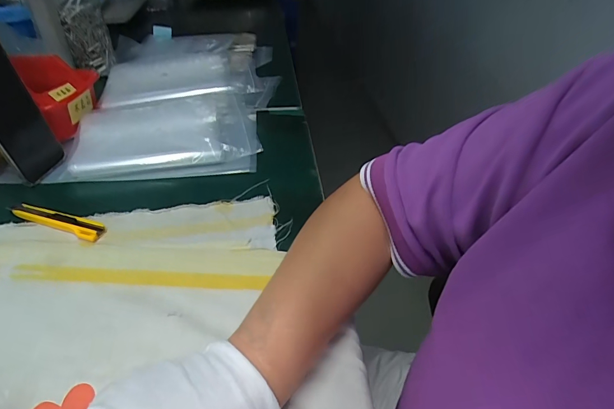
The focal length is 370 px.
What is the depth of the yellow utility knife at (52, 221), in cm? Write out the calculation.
Edges: (11, 207), (103, 234)
Physical size across the view ≈ 10.2 cm
Apparent size = √((103 − 11)² + (234 − 207)²) = 96 px
Depth = focal length × physical size ÷ apparent size = 370 × 10.2 ÷ 96 = 39.3 cm
